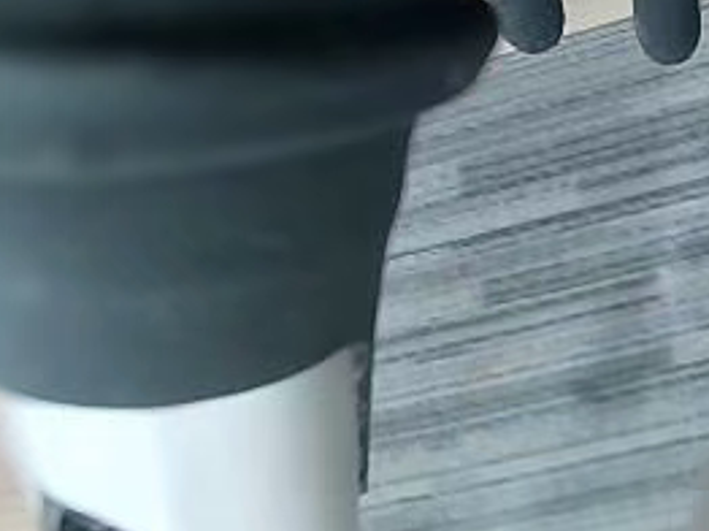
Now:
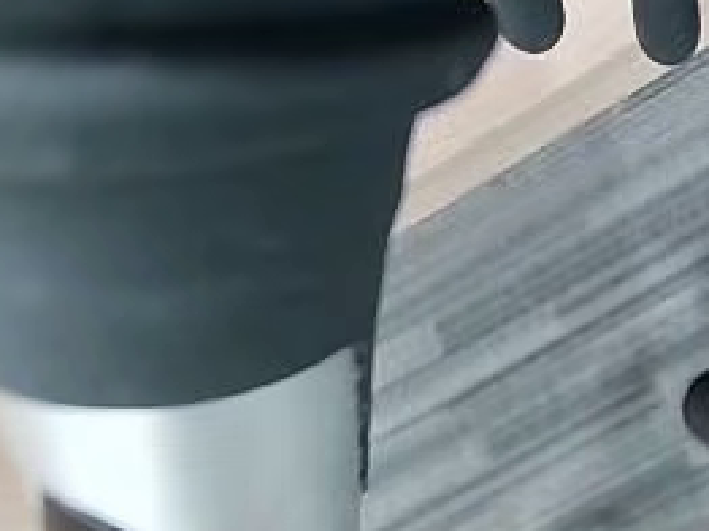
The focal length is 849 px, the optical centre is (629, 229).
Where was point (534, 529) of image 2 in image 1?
[501, 391]
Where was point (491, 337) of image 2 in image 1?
[506, 201]
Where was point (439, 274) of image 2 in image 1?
[471, 130]
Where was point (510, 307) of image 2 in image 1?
[532, 178]
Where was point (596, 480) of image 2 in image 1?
[573, 360]
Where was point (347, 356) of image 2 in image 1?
on the gripper
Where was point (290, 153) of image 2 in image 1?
on the gripper
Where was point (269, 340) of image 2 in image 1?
on the gripper
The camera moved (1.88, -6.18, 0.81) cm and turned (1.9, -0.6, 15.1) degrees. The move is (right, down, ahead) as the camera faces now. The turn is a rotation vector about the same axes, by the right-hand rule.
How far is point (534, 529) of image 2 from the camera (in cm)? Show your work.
Match in image 1: (501, 391)
Lens distortion: small
Without the rotation = (501, 391) rotated by (-1.9, 0.6, -15.1) degrees = (560, 447)
Parallax in y = 447 - 529 = -82 px
Pixels from centre = 447 - 229 = 218 px
Depth = (focal length * move down - pixels from centre * move ahead) / parallax = (849 * (-6.18) - 218 * 0.81) / (-82) = (-5246.82 - 176.58) / (-82) = -5423.4 / (-82) = 66.1 cm
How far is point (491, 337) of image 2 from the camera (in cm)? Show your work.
Match in image 1: (506, 201)
Lens distortion: small
Without the rotation = (506, 201) rotated by (-1.9, 0.6, -15.1) degrees = (516, 261)
Parallax in y = 261 - 337 = -76 px
Pixels from centre = 261 - 229 = 32 px
Depth = (focal length * move down - pixels from centre * move ahead) / parallax = (849 * (-6.18) - 32 * 0.81) / (-76) = (-5246.82 - 25.92) / (-76) = -5272.74 / (-76) = 69.4 cm
